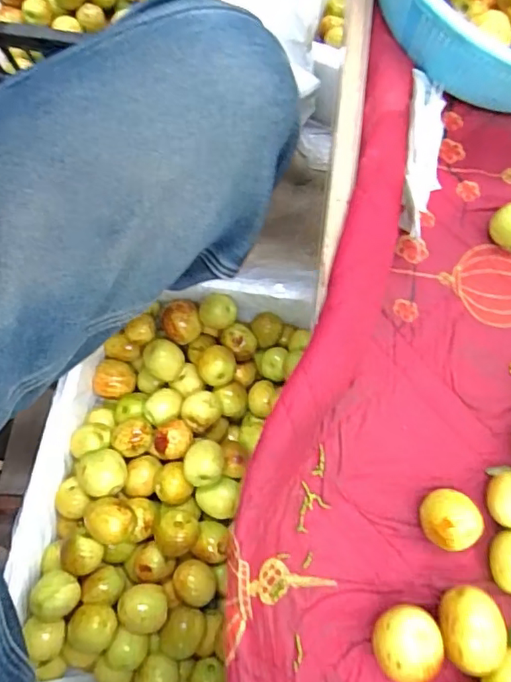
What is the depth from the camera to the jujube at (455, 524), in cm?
33.6
